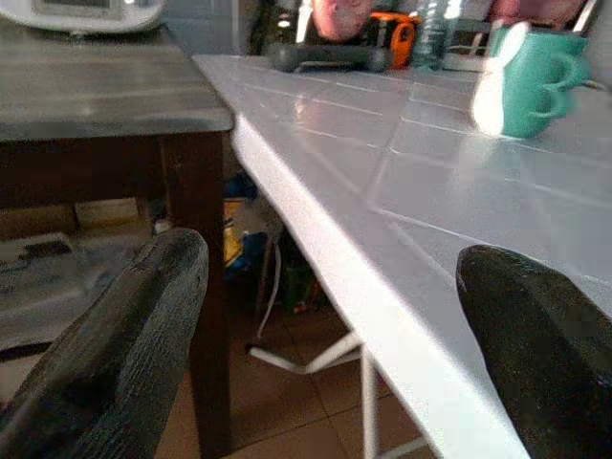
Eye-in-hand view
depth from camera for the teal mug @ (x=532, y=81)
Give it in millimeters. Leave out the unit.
333
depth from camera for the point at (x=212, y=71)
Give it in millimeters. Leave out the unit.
507
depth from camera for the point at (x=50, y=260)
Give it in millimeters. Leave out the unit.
809
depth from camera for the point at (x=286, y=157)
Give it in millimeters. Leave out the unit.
283
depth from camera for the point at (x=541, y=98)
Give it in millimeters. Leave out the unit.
339
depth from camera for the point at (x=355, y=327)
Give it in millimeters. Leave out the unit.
195
